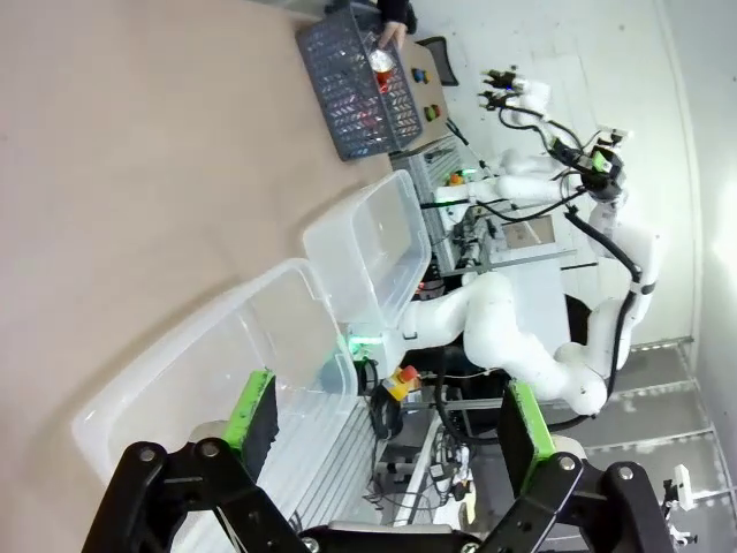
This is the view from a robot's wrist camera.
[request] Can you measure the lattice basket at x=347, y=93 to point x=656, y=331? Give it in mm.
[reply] 3847 millimeters
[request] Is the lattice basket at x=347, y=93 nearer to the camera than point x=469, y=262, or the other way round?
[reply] the lattice basket at x=347, y=93
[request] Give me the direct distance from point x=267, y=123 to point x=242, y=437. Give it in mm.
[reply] 592 millimeters
